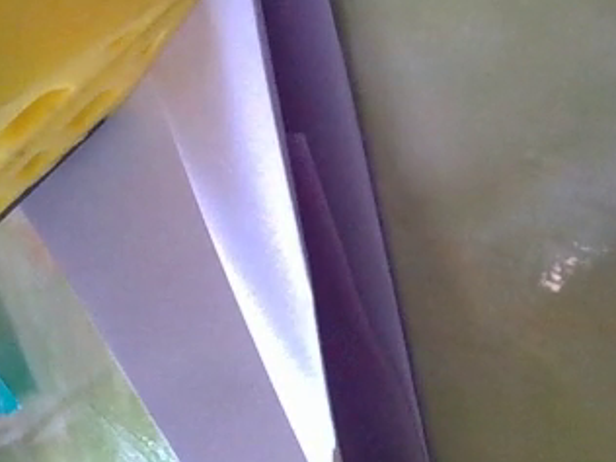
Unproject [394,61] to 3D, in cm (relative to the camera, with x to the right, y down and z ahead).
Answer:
(0.9, -1.7, 7.6)

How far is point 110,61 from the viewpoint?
91 mm

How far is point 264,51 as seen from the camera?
85 millimetres

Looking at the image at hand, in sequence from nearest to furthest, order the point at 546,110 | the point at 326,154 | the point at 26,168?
1. the point at 546,110
2. the point at 326,154
3. the point at 26,168

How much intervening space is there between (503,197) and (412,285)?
0.058 feet

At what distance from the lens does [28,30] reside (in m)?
0.08

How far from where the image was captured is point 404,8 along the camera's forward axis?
0.241ft

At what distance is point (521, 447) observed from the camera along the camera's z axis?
0.260ft

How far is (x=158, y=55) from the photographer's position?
0.344 feet

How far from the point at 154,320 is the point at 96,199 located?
0.03 metres

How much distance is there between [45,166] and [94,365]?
67 millimetres

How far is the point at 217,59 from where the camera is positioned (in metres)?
0.09

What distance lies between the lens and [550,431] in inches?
2.97

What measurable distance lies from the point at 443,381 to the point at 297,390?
2.3 cm

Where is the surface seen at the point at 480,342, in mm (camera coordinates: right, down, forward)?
(18, 12, 79)

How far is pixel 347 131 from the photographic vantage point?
0.08 meters

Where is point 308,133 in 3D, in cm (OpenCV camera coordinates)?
(0.0, -1.1, 8.7)

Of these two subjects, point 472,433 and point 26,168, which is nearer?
point 472,433

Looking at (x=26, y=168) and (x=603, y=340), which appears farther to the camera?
(x=26, y=168)

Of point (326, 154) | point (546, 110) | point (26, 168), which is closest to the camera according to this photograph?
point (546, 110)

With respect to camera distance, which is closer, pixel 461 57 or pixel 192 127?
pixel 461 57
